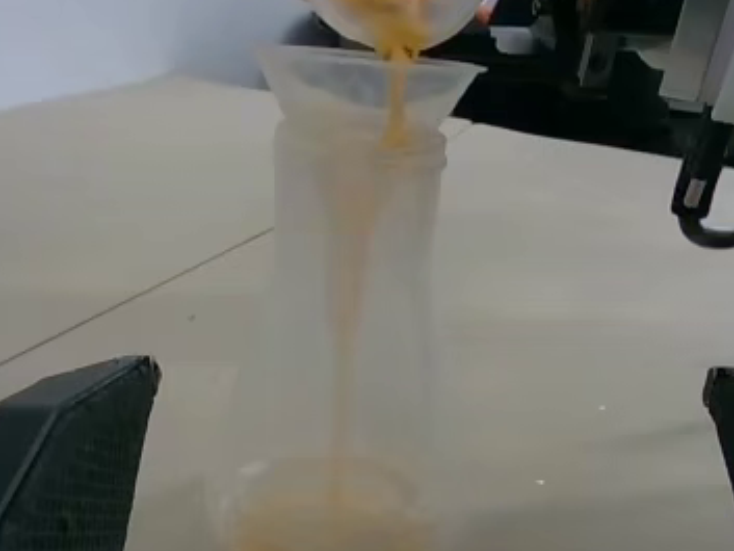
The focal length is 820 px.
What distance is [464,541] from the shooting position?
0.845ft

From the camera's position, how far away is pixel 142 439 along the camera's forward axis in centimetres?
9.6

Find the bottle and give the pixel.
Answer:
(344, 400)

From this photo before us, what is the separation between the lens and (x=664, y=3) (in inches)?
8.61

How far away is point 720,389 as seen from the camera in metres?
0.099

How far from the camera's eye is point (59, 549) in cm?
7.0

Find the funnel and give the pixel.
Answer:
(371,86)
